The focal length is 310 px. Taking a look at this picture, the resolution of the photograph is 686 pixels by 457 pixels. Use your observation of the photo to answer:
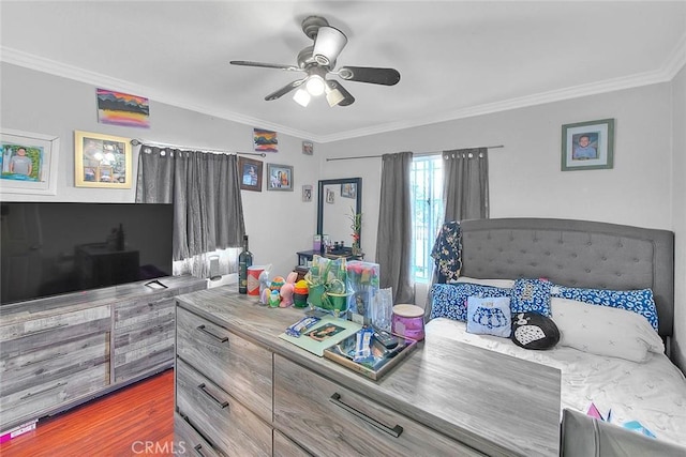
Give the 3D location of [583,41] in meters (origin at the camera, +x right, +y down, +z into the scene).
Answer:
(1.54, -1.20, 1.96)

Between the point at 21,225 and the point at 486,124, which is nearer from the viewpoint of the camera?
the point at 21,225

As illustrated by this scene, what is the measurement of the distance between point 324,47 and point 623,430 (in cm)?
191

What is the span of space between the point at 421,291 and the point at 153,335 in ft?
9.14

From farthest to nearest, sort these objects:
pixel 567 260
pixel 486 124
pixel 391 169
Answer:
pixel 391 169 > pixel 486 124 > pixel 567 260

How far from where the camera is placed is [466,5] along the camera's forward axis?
5.40 feet

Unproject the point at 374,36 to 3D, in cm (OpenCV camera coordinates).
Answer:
(20, -121, 194)

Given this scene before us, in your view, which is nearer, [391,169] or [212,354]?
[212,354]

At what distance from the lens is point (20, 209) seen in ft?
6.91

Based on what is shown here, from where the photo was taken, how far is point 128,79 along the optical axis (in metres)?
2.63

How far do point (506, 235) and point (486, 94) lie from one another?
1.35 metres

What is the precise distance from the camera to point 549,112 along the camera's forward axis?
2.83 meters

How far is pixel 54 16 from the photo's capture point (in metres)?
1.78

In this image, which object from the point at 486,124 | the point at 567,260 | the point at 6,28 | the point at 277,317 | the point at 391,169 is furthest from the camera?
the point at 391,169

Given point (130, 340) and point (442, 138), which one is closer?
point (130, 340)

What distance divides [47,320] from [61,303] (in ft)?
0.70

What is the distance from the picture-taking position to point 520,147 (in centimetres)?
300

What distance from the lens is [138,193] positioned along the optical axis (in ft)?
9.36

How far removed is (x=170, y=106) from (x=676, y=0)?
3723 mm

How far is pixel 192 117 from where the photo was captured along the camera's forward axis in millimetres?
3203

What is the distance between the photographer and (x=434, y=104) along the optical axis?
3.15m

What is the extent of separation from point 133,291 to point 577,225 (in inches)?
152

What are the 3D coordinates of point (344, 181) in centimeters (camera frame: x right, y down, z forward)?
(2, -67, 435)
